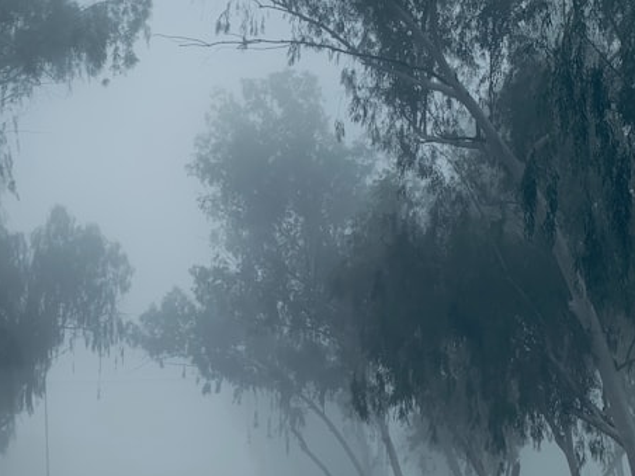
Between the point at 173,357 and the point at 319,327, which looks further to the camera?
the point at 173,357

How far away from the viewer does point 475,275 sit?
25.1 m

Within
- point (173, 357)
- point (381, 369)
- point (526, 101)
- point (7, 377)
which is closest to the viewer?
point (526, 101)

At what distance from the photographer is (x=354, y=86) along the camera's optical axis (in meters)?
24.9

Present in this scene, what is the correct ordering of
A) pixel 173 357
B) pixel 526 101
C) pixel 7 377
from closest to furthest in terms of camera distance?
pixel 526 101 < pixel 7 377 < pixel 173 357

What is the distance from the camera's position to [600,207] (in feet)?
70.2

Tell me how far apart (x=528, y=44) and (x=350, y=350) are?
2030cm

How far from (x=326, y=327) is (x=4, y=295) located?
38.3ft

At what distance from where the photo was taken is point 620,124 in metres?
18.4

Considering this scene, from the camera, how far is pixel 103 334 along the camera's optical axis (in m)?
45.2

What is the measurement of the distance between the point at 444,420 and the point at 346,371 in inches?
340

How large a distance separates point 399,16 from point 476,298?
626cm

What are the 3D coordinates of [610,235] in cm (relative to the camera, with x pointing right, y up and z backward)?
(512, 5, -2118)

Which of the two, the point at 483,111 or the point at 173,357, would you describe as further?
the point at 173,357

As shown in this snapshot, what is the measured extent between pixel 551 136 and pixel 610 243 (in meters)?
2.20

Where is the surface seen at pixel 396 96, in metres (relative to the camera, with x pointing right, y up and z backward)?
(1.62, 2.94, -24.46)

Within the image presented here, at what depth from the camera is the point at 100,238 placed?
45372mm

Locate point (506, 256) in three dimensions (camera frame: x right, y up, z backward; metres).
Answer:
(4.01, -0.39, -25.52)

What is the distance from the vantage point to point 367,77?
81.7 feet

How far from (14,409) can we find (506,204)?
2415cm

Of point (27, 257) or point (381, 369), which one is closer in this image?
point (381, 369)

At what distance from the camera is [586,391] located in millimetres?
26989

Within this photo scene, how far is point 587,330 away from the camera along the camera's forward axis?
78.5 ft
